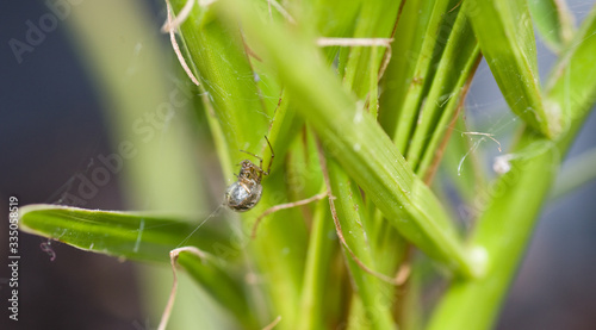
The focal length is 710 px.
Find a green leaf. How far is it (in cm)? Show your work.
Position in the image: (116, 230)
Endpoints: (20, 220), (223, 237)
Size in pixels = sqrt((223 - 20)**2 + (237 - 220)**2) = 204 px
True size ~ 2.2 cm
Distance from the camera = focal length * true size / size in pixels = 710 * 2.2 / 204 = 7.7 cm
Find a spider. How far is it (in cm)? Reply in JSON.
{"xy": [247, 184], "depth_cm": 7.5}
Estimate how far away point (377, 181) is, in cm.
6.6
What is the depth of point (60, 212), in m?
0.074
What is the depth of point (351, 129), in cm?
6.1
